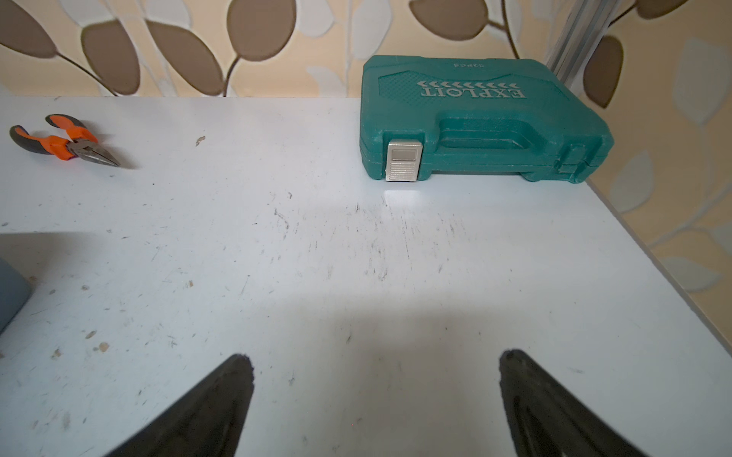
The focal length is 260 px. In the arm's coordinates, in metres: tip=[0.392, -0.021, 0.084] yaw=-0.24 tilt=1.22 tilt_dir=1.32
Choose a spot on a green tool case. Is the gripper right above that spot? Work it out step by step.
Green tool case: pixel (466, 116)
Going straight down, the gripper lands at: (369, 408)
Error right in the image ≈ 0.095 m
Error up in the image ≈ 0.227 m
Image right, in the arm's axes = (cos(yaw), sin(yaw)) = (cos(-0.24), sin(-0.24)) = (0.971, -0.238)
Image up, in the arm's axes = (-sin(yaw), cos(yaw)) = (0.238, 0.971)
Move = error right * image right + error up * image up = 0.095 * (0.971, -0.238) + 0.227 * (0.238, 0.971) = (0.146, 0.198) m
New position = tip + move = (0.392, -0.021) + (0.146, 0.198) = (0.538, 0.177) m
Length of the move = sqrt(0.146^2 + 0.198^2) = 0.246 m
Lined up (within 0.02 m)? 0.246 >= 0.02, so no
